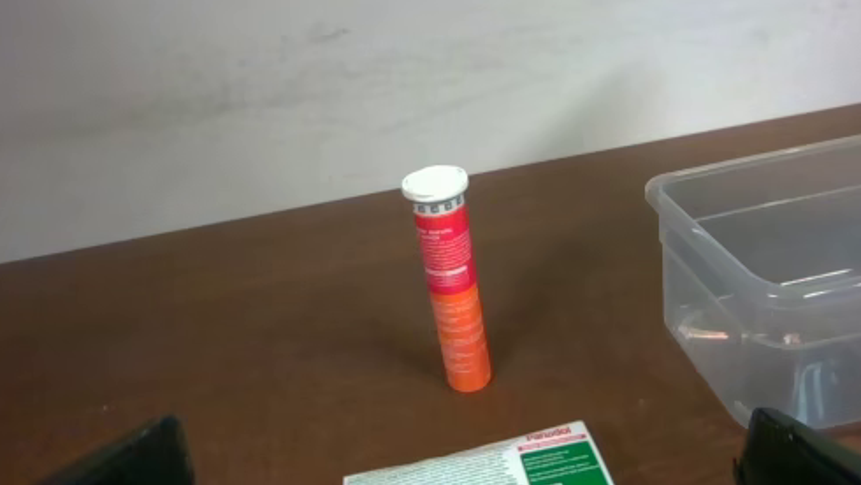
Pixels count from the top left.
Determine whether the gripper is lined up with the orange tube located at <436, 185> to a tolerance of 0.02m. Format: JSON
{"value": false}
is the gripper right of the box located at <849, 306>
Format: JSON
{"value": false}
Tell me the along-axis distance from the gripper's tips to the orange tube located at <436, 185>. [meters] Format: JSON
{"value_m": 0.197}
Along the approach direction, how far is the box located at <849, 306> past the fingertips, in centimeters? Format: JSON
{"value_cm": 12.8}
